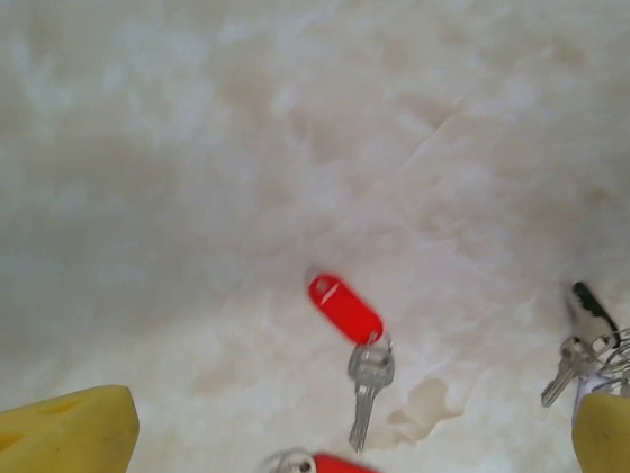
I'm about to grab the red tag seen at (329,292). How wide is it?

Somewhere near 2.0 centimeters.

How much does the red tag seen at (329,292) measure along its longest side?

Probably 4.8 centimeters.

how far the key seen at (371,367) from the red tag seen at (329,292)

They're about 4.8 centimeters apart.

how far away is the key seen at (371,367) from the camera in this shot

24.3 centimeters, roughly.

